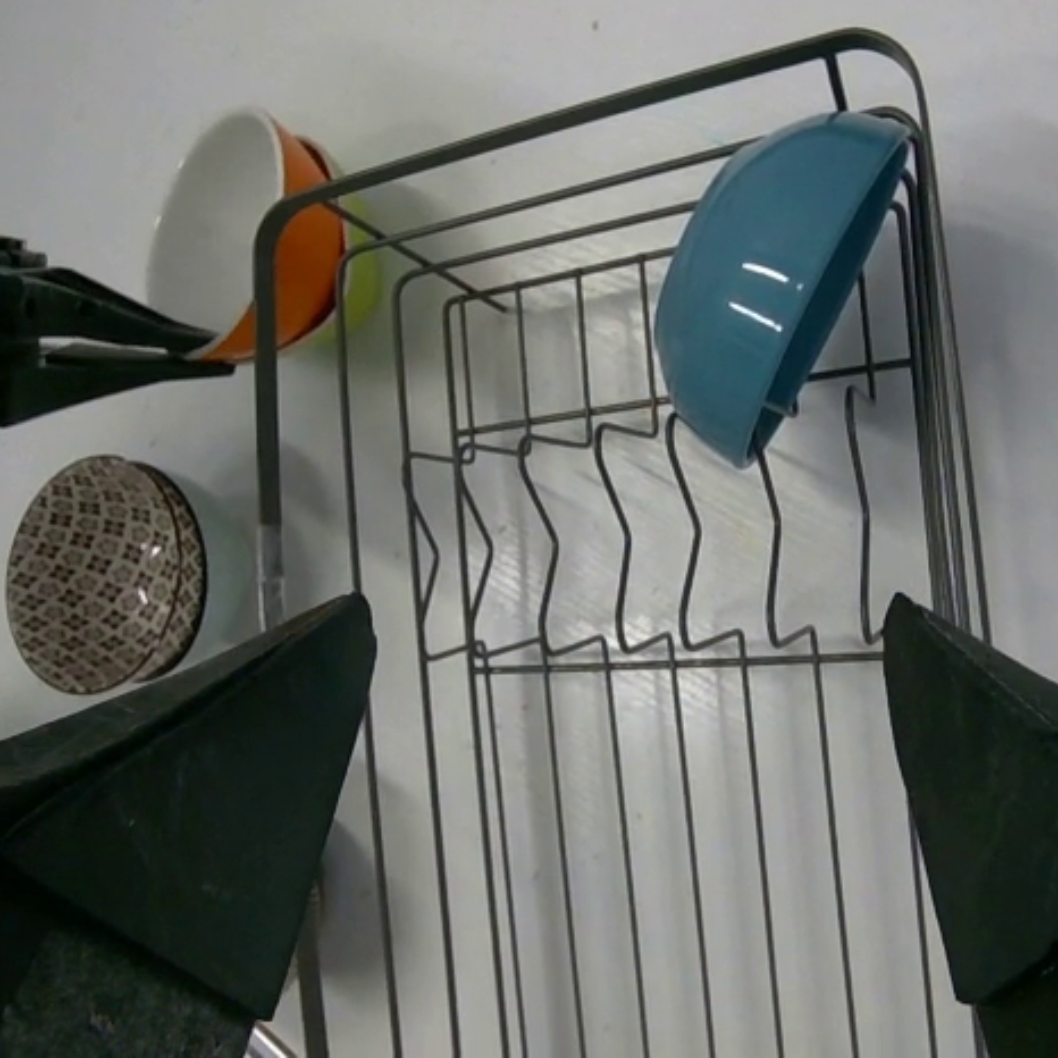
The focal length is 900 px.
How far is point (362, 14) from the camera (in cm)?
46.4
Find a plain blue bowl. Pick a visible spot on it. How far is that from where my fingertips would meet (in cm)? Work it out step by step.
Where the fingertips would meet: at (624, 619), depth: about 14.9 cm
Plain blue bowl: at (782, 230), depth: about 23.8 cm
Forward = object depth - fingertip depth = 23.8 - 14.9 = 8.9 cm
Right of the fingertips: about 3.9 cm
Down from the fingertips: about -9.2 cm
Total distance = sqrt(forward^2 + right^2 + down^2) = sqrt(8.9^2 + 3.9^2 + (-9.2)^2) = 13.4 cm
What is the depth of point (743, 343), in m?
0.244
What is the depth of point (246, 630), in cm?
47.9
